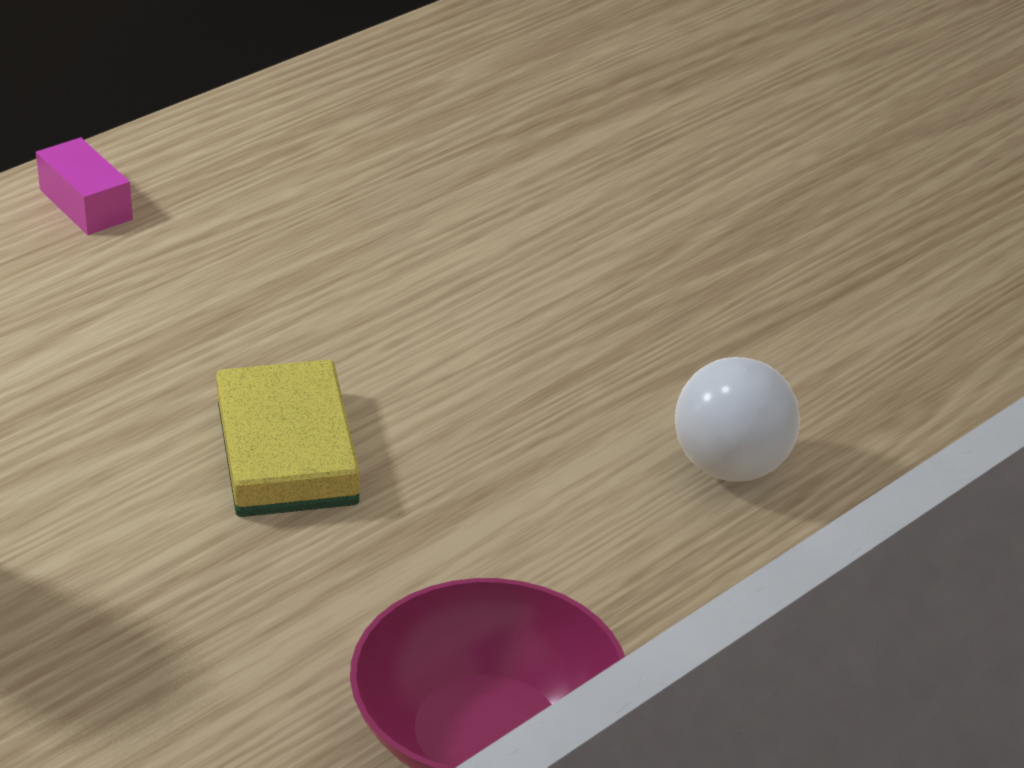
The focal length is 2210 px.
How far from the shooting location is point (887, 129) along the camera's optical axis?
150.1 cm

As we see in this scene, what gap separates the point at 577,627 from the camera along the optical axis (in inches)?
41.61

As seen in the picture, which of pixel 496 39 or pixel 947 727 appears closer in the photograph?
pixel 947 727

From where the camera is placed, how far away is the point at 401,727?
3.383ft

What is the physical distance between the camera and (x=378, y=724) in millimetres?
1013

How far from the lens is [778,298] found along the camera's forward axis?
1.337 meters

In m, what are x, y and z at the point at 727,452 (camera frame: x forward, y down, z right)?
(1.159, 0.036, 0.113)

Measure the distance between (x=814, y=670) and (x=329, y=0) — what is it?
88.45 inches

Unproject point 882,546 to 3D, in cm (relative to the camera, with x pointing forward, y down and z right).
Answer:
(83.9, 6.2, 14.0)

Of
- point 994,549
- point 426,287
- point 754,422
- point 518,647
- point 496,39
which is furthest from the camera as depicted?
point 496,39

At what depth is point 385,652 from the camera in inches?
41.19

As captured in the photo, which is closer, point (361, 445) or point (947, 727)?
point (947, 727)

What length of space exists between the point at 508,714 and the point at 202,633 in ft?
0.525

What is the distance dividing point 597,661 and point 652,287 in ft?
1.163

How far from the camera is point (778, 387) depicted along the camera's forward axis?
1166 millimetres

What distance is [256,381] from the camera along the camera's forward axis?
121.4 cm

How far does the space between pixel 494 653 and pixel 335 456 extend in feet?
0.513
